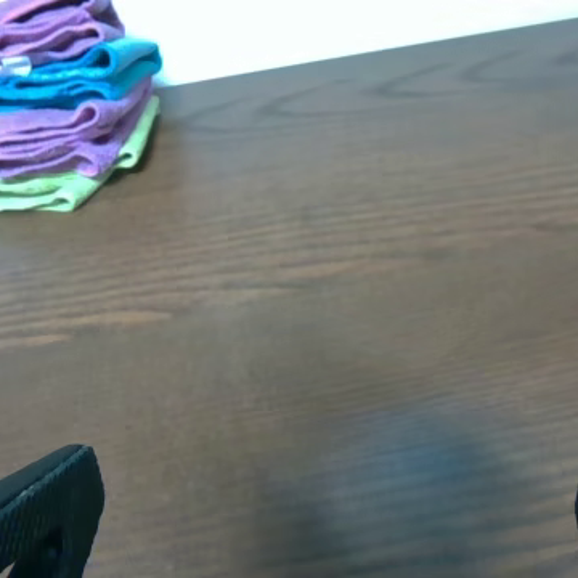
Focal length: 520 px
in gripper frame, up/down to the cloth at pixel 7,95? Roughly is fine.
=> 3 cm up
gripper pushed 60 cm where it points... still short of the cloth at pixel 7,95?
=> No
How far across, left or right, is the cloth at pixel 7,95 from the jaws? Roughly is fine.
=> 25 cm left
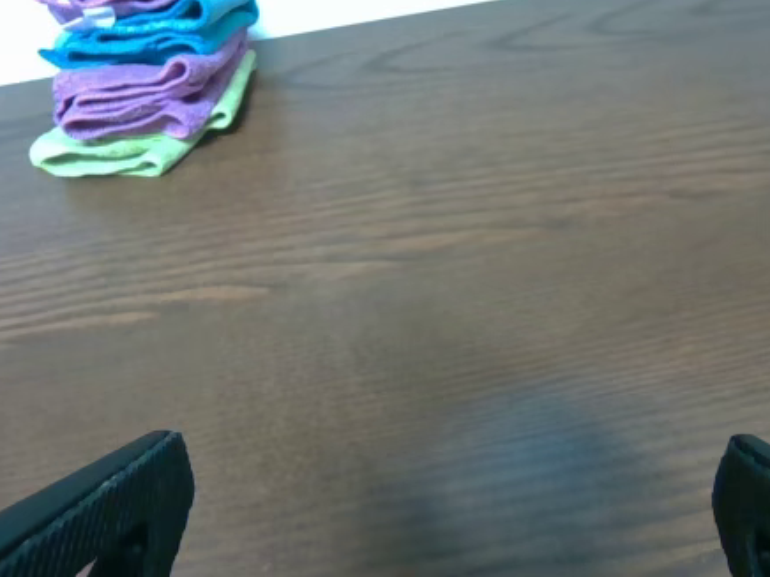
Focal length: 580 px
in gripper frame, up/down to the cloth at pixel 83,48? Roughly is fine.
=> 3 cm up
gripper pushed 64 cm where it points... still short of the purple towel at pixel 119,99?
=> No
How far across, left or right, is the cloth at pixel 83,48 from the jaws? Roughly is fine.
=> 26 cm left
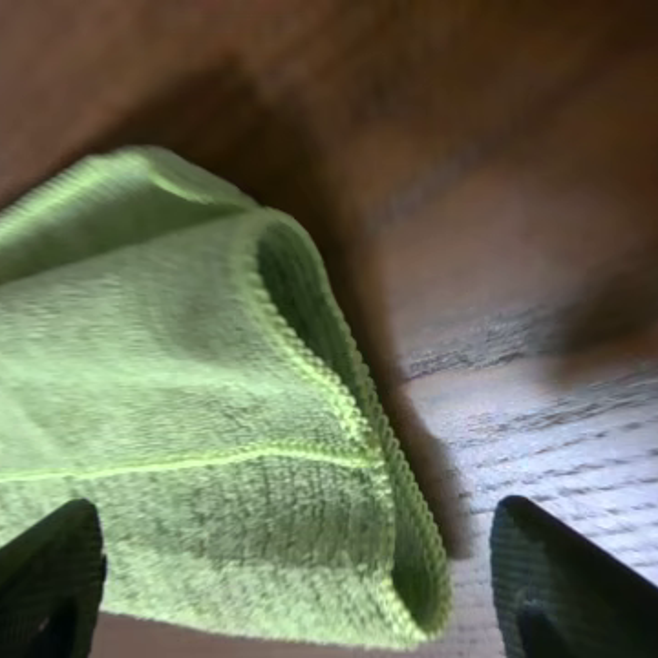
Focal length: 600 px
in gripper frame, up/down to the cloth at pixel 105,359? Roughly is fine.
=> 1 cm up
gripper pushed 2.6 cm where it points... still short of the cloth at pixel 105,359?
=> Yes
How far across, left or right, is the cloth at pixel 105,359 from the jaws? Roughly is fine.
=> 4 cm left
